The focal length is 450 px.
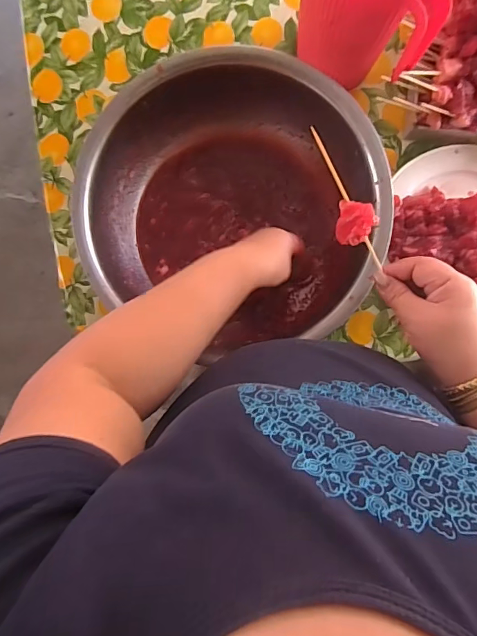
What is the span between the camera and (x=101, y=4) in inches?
25.86

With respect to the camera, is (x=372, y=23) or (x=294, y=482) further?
(x=372, y=23)

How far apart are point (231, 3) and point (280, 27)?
80 mm

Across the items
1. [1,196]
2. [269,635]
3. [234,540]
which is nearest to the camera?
[269,635]

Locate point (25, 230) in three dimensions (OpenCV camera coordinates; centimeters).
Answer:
(-69.0, -28.3, 145.1)

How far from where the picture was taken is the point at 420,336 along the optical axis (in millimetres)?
392

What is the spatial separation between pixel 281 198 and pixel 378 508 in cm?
49.9

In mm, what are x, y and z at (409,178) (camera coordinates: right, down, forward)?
(242, -197, 634)

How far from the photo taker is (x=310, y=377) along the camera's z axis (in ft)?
1.181

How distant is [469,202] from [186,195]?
14.82 inches

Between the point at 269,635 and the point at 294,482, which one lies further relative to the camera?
the point at 294,482

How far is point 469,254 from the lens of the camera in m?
0.565

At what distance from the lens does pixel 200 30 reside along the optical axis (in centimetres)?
65.5

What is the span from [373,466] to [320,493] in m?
0.038

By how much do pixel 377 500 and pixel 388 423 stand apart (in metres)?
0.056

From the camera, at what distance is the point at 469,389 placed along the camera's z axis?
1.223 feet

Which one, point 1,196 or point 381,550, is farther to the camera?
point 1,196

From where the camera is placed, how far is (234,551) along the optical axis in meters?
0.186

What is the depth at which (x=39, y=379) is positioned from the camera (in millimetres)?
378

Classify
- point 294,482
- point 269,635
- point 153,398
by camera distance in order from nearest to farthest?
point 269,635, point 294,482, point 153,398

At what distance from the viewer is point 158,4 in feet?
2.148

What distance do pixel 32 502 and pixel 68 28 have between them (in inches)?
27.28

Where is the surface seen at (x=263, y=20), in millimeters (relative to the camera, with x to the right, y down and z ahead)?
(36, -432, 650)
